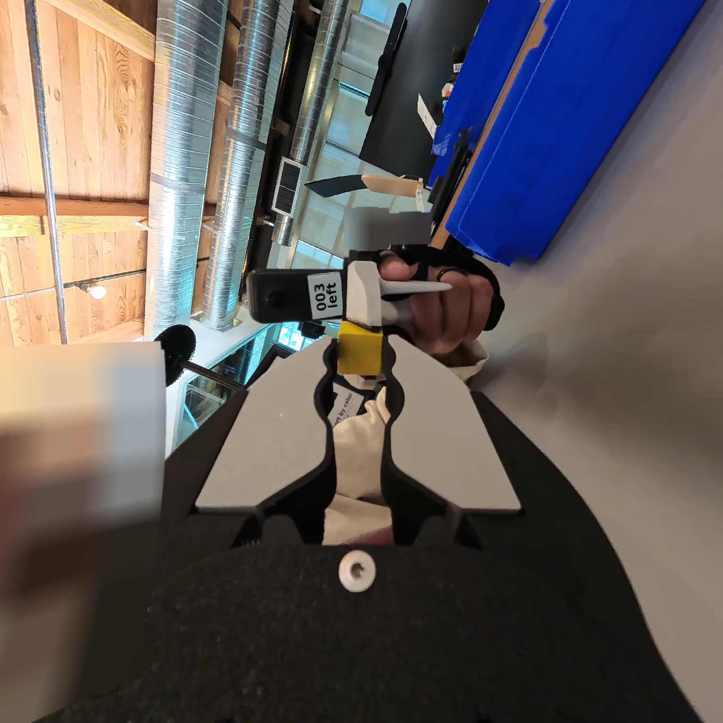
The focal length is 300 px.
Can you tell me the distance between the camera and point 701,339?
0.462ft

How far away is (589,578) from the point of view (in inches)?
2.06

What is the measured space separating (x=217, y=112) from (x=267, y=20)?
1013 mm

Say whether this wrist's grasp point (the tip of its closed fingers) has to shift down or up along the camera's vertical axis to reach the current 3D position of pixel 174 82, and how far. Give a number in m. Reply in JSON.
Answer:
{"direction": "up", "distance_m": 1.989}

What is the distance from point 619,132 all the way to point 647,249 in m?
0.189

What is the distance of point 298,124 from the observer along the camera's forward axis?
398.8cm

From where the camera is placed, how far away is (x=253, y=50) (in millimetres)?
2608

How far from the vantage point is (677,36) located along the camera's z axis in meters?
0.262

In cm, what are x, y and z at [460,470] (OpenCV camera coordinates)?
(2.3, 2.5, 7.0)

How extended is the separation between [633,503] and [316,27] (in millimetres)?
5636

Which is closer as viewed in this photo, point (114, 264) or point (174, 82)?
point (174, 82)

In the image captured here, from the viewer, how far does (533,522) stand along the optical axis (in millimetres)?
60

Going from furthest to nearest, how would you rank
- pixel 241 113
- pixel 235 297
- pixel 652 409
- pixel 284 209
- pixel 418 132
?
pixel 284 209
pixel 235 297
pixel 418 132
pixel 241 113
pixel 652 409

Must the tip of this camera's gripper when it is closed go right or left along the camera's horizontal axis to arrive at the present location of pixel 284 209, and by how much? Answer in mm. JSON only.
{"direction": "left", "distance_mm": 1103}

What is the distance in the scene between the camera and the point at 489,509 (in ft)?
0.205

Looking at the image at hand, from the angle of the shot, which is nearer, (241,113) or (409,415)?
(409,415)

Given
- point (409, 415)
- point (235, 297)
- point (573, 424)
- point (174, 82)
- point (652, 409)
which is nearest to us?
point (409, 415)

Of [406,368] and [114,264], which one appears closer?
[406,368]

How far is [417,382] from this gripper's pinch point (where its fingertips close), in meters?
0.052

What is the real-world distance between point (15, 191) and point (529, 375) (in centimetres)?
320.2

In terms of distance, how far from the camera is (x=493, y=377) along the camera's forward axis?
33.3cm

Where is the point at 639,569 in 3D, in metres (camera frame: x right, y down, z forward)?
(0.115, 0.086, 0.125)

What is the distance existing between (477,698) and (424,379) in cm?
7.1

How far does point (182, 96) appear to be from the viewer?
7.289ft

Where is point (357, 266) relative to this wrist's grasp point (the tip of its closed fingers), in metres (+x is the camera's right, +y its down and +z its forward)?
(-0.002, -0.043, 0.024)

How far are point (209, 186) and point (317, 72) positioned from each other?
1.923 m

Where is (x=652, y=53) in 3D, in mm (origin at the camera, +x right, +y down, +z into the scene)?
(257, -272, 268)
